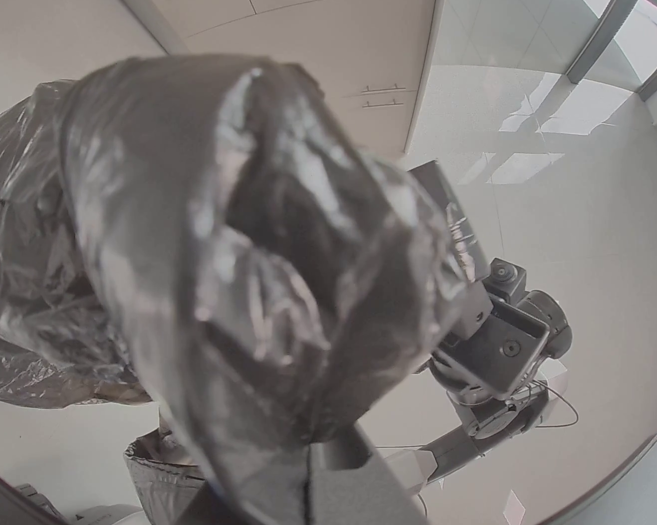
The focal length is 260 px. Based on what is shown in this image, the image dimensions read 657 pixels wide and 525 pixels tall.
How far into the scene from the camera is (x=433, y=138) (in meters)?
1.16

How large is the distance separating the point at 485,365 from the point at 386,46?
78.9cm

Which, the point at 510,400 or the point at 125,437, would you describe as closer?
the point at 510,400

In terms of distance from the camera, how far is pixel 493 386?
128 millimetres

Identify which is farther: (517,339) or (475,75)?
(475,75)

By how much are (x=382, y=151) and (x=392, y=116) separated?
26.6 centimetres

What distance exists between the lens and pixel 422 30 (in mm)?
508

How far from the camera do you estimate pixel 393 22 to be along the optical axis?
49.0cm

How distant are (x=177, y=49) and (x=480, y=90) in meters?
1.49

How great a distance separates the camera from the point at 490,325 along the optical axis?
0.485 ft

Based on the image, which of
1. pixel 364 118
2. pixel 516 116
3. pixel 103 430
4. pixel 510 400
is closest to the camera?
pixel 510 400

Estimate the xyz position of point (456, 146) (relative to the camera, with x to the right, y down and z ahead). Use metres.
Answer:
(0.642, -0.553, 1.141)

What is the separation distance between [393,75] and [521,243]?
3.020ft

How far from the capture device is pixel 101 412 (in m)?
0.39

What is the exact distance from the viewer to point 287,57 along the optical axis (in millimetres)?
595

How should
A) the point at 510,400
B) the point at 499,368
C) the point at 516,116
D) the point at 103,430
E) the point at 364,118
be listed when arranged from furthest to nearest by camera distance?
the point at 516,116, the point at 364,118, the point at 103,430, the point at 510,400, the point at 499,368

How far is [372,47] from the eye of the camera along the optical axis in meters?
0.58

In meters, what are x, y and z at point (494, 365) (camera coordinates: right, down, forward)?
(0.097, 0.060, 0.134)

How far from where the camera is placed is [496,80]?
1148 millimetres

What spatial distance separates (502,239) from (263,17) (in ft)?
4.04

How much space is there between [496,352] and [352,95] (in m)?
0.90

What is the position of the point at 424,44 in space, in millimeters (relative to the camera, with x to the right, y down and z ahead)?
(286, -595, 556)

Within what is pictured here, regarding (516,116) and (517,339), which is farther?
(516,116)
